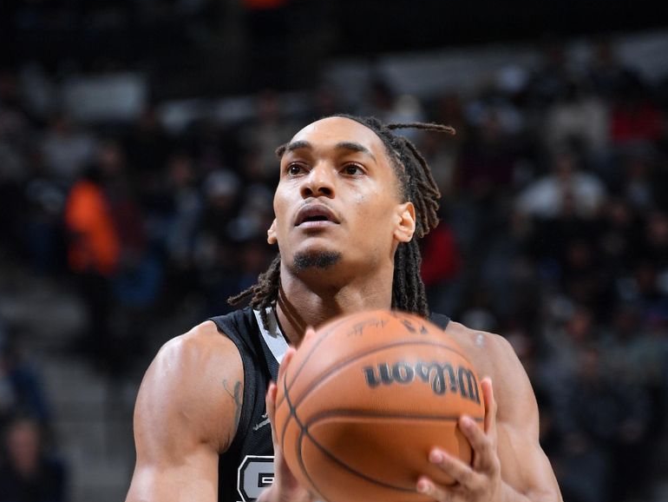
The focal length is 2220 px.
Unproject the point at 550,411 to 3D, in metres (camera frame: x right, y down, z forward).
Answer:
(1.40, 1.04, 14.41)

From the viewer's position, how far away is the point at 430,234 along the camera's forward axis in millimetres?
15539

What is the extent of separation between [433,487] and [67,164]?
14.6m

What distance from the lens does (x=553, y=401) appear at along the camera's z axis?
14517mm

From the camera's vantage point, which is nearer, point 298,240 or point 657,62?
point 298,240

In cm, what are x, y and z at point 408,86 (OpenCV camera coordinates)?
(73, -162, 2195)

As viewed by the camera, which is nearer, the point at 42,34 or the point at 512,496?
the point at 512,496

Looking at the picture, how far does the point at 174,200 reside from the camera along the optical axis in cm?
1783

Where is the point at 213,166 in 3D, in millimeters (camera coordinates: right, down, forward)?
(-993, -699, 18374)

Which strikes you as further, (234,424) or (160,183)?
(160,183)

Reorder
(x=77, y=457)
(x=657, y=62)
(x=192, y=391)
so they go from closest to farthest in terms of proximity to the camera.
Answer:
(x=192, y=391), (x=77, y=457), (x=657, y=62)

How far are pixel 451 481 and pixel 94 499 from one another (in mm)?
11295

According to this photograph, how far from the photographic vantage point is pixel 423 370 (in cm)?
519

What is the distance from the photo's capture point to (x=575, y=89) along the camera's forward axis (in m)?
18.6

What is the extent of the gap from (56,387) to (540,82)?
4944mm

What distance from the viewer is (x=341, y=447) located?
5044mm

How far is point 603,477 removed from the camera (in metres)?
14.1

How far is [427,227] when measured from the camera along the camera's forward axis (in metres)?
7.87

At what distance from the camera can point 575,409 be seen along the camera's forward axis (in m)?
14.4

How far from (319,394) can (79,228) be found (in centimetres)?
1233

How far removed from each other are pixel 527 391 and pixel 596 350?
7.83 m

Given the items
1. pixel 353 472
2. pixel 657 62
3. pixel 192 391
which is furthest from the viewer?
pixel 657 62

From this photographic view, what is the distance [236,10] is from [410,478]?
1823 cm
